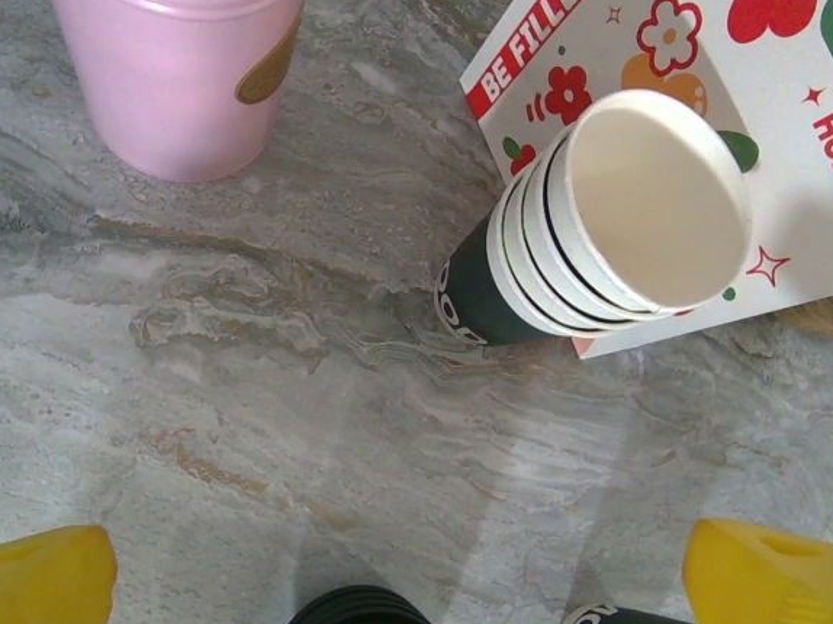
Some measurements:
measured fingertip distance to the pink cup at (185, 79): 8.6 inches
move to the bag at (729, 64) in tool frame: right by 5.5 inches, then up by 2.9 inches, then forward by 7.7 inches
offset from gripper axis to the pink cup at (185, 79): left by 3.4 inches, then up by 2.7 inches
